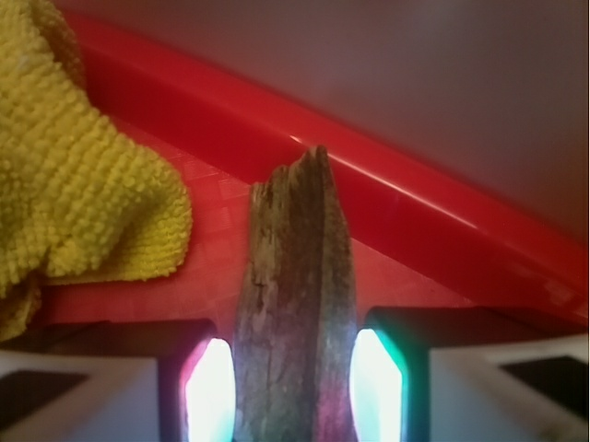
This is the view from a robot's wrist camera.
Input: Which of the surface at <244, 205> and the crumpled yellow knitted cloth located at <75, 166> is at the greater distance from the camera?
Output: The surface at <244, 205>.
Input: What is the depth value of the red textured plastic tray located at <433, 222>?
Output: 0.077 m.
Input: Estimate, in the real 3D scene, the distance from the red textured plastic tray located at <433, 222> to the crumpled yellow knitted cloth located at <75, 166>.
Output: 0.082 m.
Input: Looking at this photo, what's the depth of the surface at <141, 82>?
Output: 0.085 m.
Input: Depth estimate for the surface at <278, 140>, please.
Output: 0.079 m.
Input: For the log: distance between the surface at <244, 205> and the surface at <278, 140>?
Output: 0.022 m.
